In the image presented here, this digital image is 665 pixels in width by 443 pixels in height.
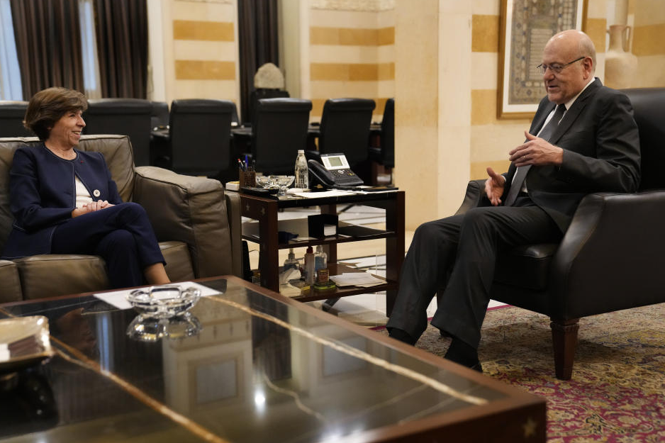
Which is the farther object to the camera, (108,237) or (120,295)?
(108,237)

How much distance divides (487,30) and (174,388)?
14.8ft

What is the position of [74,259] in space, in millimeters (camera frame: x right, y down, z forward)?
(-1000, 148, 2843)

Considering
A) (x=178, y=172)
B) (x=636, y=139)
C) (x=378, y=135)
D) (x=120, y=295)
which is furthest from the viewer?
(x=378, y=135)

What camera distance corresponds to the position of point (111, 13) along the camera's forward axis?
9.38 meters

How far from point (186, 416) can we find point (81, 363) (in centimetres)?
44

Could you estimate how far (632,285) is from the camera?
8.89 feet

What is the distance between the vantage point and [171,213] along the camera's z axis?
317cm

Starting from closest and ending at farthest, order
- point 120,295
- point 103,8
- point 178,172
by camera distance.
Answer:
point 120,295
point 178,172
point 103,8

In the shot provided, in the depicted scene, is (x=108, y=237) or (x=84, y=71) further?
(x=84, y=71)

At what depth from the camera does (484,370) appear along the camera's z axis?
268 cm

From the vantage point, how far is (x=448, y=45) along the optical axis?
5.29m

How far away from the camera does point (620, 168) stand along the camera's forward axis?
8.82 feet

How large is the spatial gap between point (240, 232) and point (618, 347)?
1.64m

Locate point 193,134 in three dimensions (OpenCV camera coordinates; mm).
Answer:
(-1133, -709, 5978)

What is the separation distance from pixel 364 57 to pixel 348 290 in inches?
294

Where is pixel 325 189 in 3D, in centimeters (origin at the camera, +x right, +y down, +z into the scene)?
(-3, -15, 345)

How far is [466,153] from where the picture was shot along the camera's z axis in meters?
5.42

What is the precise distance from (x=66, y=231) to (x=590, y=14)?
14.4ft

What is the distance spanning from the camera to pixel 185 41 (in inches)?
346

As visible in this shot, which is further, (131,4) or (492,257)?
(131,4)

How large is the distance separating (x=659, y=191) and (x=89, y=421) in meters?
2.21

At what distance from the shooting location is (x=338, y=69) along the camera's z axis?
10.1m
